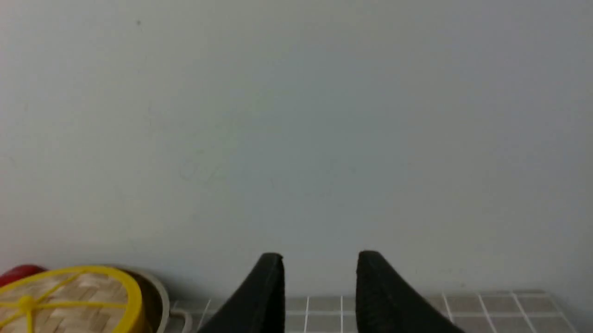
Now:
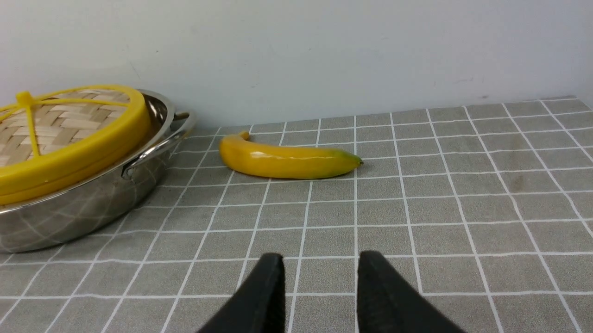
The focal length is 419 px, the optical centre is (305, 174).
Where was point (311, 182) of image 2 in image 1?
out of view
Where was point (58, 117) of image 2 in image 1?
[58, 327]
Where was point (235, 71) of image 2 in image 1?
[230, 250]
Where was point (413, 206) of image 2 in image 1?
out of view
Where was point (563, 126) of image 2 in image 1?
[535, 331]
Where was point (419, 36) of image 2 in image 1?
[402, 234]
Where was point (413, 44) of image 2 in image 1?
[397, 240]
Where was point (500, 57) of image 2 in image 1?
[476, 255]
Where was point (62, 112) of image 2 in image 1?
[62, 319]
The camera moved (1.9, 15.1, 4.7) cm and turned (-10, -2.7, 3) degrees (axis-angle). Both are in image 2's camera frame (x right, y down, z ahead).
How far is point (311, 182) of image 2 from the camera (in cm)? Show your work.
In image 1: out of view, so can't triangulate
Depth by eye ≈ 47.1 cm
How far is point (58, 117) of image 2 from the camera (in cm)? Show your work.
In image 1: (58, 327)
Lens distortion: small
Corrected for the turn = (58, 327) rotated by (10, 2.7, -3) degrees = (101, 257)
Disparity in y = 257 - 117 = 140 px
Pixels from centre = 257 - 174 = 83 px
Depth = (focal length · move down - pixels from centre · move ahead) / disparity = (419 · 15.1 - 83 · 4.7) / 140 = (6326.9 - 390.1) / 140 = 5936.8 / 140 = 42.4 cm
